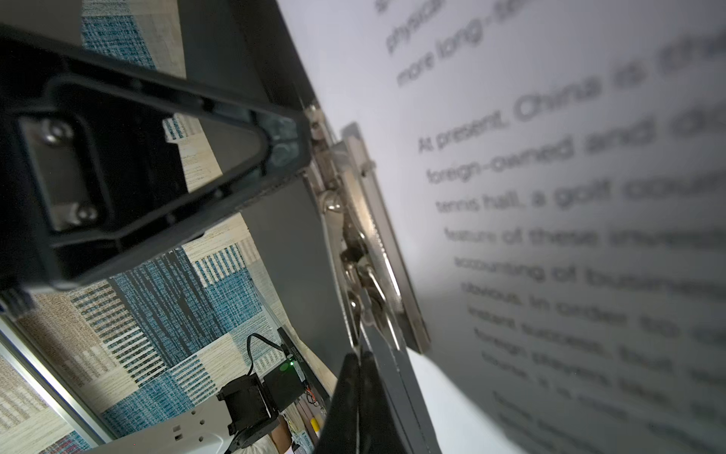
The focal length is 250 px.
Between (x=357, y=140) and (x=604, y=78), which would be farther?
(x=357, y=140)

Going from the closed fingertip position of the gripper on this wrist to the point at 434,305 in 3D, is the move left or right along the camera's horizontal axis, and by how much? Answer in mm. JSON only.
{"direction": "right", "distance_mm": 26}

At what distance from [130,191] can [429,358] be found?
0.413 ft

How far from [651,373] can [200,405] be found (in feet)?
1.596

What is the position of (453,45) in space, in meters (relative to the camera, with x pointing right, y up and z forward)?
(0.016, 0.029, 0.044)

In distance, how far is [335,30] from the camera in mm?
63

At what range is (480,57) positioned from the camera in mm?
42

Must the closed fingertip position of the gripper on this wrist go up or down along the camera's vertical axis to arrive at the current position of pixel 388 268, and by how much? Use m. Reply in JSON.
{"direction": "up", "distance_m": 0.036}

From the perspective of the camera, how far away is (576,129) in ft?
0.124

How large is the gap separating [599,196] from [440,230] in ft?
0.101

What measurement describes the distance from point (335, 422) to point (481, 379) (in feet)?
0.158

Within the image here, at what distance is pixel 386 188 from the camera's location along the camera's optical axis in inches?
2.93

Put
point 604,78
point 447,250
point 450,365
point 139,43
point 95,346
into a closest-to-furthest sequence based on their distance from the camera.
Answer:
1. point 604,78
2. point 447,250
3. point 450,365
4. point 139,43
5. point 95,346

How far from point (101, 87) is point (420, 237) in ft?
0.320

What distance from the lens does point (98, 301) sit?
0.534m

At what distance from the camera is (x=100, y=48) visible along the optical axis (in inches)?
18.32

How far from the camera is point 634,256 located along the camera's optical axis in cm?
3.9

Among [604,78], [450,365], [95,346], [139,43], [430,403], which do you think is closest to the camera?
[604,78]

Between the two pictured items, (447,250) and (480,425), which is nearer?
(447,250)

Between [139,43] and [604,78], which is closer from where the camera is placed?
[604,78]

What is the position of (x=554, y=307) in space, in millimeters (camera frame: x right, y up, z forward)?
(40, -16, 52)

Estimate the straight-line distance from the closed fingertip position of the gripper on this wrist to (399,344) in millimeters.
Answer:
26

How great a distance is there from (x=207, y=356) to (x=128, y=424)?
0.643 feet

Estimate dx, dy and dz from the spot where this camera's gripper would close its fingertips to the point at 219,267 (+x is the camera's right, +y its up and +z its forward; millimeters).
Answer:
(-357, -54, 564)

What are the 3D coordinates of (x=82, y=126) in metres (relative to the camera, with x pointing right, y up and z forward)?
(-0.084, 0.028, 0.077)

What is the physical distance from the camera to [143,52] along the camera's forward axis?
500 millimetres

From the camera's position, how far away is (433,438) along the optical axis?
0.134 metres
